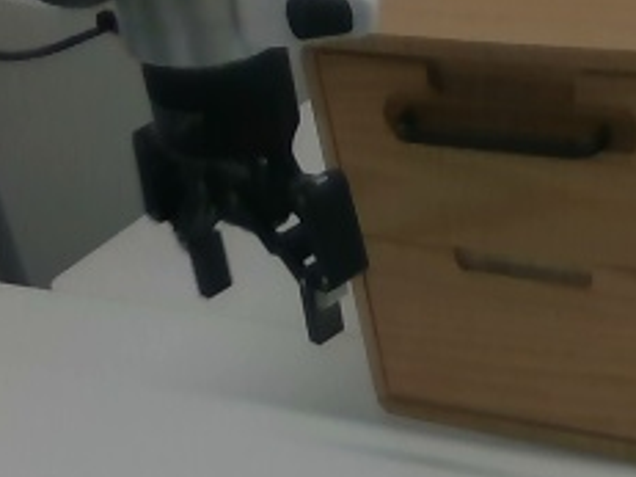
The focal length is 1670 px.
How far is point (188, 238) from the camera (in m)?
0.951
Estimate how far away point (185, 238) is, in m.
0.953
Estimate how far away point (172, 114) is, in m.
0.853
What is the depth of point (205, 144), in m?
0.856
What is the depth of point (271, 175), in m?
0.874
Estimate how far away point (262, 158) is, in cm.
87.0
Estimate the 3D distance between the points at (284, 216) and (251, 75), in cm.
8.8
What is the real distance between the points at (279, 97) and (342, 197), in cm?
6.0
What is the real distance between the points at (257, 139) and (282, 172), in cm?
2.7
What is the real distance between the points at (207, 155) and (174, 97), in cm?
3.3
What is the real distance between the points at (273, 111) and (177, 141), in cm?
5.2
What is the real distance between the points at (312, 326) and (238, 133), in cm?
11.8
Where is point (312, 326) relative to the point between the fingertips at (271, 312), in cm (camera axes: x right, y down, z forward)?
3.0, 1.1, -4.0
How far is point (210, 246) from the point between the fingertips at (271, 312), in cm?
5.3
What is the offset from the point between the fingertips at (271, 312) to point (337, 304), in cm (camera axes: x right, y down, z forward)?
4.4, -0.1, -4.2
